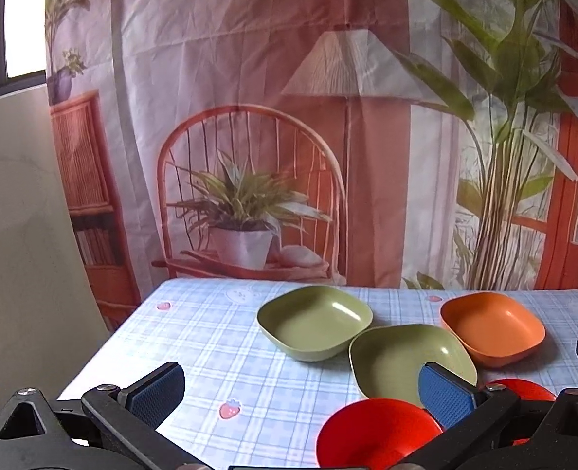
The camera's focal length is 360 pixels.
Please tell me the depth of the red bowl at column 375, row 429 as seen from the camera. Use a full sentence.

The red bowl at column 375, row 429 sits 0.303 m from the camera.

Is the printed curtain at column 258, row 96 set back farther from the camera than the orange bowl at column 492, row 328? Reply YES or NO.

YES

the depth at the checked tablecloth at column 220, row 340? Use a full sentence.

The picture puts the checked tablecloth at column 220, row 340 at a depth of 0.486 m.

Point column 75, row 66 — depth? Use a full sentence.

Point column 75, row 66 lies at roughly 0.651 m from the camera.

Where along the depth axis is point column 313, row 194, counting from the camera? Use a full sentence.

Along the camera's viewing axis, point column 313, row 194 is 0.653 m out.

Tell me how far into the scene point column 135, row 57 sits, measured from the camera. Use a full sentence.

The z-distance from the camera to point column 135, row 57 is 0.617 m.

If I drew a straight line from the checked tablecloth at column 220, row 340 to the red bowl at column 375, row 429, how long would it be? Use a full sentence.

The estimated distance from the red bowl at column 375, row 429 to the checked tablecloth at column 220, row 340 is 0.257 m.

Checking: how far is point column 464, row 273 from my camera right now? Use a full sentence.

From the look of it, point column 464, row 273 is 0.638 m from the camera.

